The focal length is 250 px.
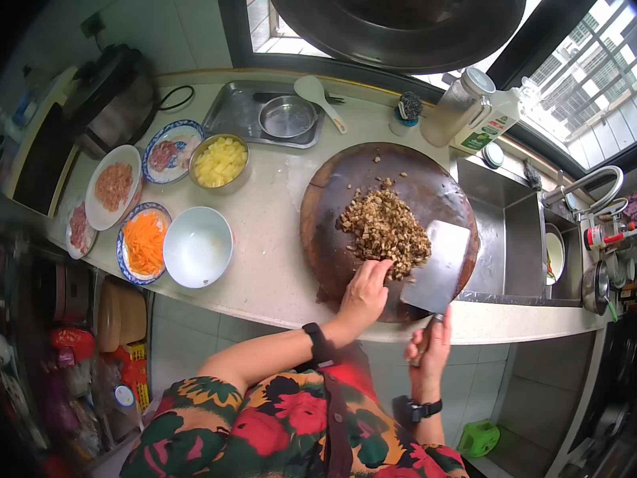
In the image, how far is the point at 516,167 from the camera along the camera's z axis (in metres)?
0.578

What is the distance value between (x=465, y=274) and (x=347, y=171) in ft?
1.088

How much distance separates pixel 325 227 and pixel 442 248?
0.235 m

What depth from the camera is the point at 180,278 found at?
410mm

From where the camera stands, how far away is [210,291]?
0.460m

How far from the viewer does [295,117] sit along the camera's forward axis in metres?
0.553

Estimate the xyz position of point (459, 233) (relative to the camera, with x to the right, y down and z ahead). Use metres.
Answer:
(0.285, -0.011, 0.435)

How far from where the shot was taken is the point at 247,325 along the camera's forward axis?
4.201 ft

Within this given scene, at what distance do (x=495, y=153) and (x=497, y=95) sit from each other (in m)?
0.253

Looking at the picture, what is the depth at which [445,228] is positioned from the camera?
1.485ft

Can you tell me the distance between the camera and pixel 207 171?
18.47 inches

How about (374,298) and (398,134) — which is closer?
(374,298)

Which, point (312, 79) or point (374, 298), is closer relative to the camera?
point (374, 298)

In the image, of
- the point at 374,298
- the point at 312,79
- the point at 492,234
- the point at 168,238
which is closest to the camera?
the point at 374,298

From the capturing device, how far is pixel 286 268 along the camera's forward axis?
0.481 metres

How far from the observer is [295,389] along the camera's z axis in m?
0.244

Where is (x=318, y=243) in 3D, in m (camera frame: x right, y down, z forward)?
(0.000, 0.008, 0.446)

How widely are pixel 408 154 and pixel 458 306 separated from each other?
14.42 inches

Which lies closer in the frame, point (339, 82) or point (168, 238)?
point (168, 238)

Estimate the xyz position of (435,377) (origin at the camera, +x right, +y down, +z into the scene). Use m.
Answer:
(0.192, 0.236, 0.330)

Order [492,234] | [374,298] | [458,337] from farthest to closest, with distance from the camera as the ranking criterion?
[492,234] > [458,337] > [374,298]

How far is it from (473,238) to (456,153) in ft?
0.911

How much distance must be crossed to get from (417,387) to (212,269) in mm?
440
